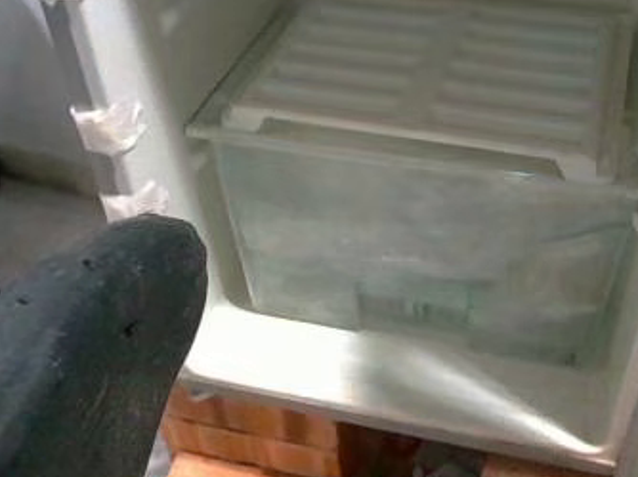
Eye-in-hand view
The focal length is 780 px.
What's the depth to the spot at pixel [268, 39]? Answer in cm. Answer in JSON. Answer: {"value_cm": 73.1}
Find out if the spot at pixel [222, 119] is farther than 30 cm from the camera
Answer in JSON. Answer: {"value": true}
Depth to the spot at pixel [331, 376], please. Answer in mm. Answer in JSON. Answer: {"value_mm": 728}
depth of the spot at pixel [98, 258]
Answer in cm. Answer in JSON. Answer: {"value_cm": 8.0}
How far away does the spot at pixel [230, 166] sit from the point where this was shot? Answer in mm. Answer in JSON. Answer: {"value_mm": 663}
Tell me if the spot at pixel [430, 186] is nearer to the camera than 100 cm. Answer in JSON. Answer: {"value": true}
